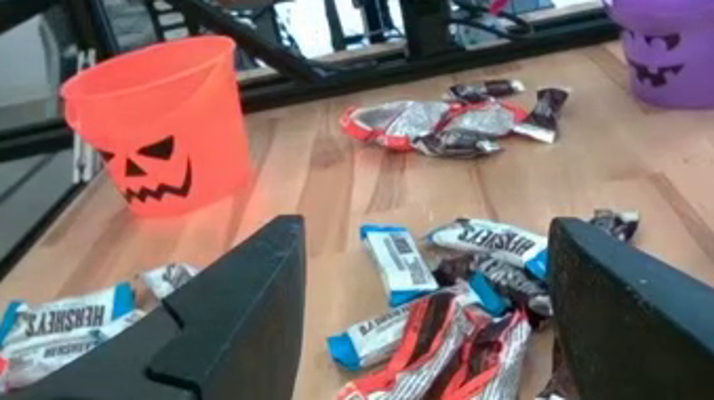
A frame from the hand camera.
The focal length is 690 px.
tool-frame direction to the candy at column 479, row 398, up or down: down
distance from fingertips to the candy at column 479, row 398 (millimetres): 208
